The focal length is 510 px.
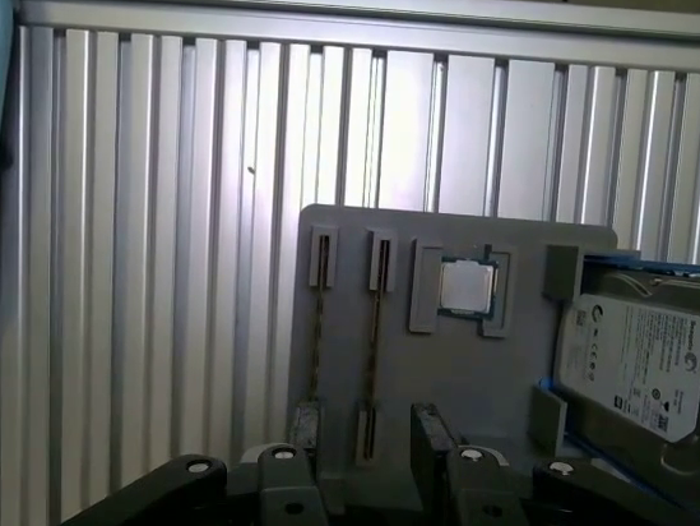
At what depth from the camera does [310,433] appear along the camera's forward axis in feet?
0.434

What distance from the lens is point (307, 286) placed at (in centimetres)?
31.9

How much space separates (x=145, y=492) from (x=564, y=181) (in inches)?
12.48

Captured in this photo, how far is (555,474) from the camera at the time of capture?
0.109 meters

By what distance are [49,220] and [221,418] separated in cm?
16.9

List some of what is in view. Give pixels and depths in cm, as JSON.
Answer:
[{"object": "gray holder", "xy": [533, 241], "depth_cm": 32.9}, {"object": "ram", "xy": [370, 353], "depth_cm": 32.4}, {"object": "hard drive", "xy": [641, 358], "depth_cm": 25.0}, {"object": "ribbed table", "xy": [152, 224], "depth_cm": 31.8}, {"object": "square chip", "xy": [472, 286], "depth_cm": 31.9}, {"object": "similar strip", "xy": [318, 338], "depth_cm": 31.9}]

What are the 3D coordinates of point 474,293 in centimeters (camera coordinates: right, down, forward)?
(7.8, 1.9, 31.9)

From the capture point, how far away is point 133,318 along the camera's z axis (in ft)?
1.052

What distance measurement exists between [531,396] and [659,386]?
105mm

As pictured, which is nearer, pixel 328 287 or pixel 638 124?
pixel 328 287

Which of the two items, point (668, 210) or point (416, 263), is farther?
point (668, 210)

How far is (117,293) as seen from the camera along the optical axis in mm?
319

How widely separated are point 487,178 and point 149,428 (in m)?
0.277

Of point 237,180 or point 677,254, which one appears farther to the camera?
point 677,254

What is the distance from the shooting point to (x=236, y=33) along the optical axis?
31.5 cm

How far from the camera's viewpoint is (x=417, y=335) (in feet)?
1.069

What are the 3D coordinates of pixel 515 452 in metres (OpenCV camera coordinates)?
(0.110, 0.125, 0.332)

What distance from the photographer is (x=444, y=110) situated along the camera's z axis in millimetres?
328
